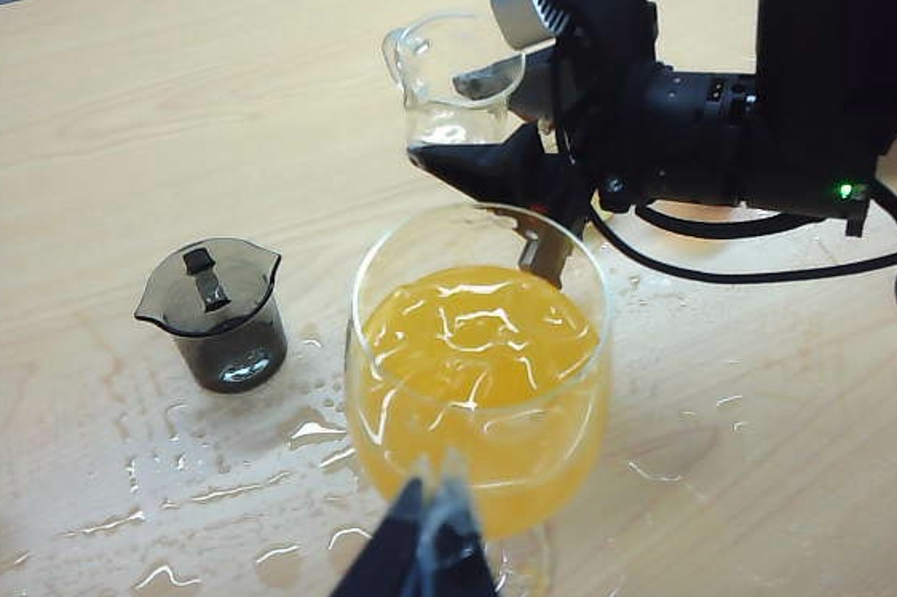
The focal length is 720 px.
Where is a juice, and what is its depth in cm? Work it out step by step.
Position in the image: (478, 364)
Edge pixels: (350, 342), (600, 441)
Size in the image = √((600 - 350)² + (441 - 342)²) = 269 px
Real size ≈ 7.5 cm
Distance = focal length · real size / size in the image = 720 · 7.5 / 269 = 20.1 cm
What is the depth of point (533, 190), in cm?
30.5
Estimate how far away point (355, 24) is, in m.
0.610
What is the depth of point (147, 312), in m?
0.338
